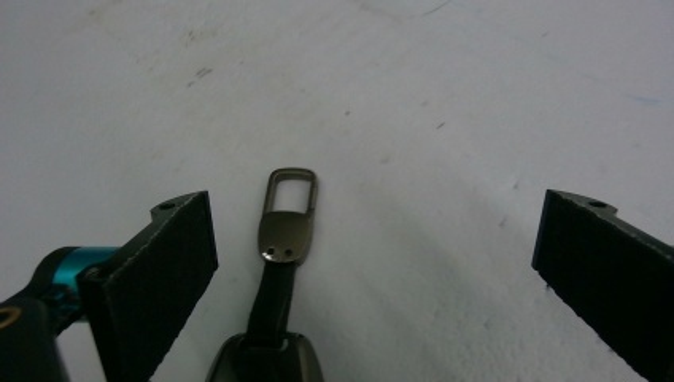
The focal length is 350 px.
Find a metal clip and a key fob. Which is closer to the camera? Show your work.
Metal clip: pixel (286, 226), depth: about 13.6 cm
Key fob: pixel (247, 363), depth: about 10.9 cm
Depths: 10.9 < 13.6
Answer: key fob
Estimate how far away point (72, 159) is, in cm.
16.4
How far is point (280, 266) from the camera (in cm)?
13.0
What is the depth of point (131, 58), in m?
0.194
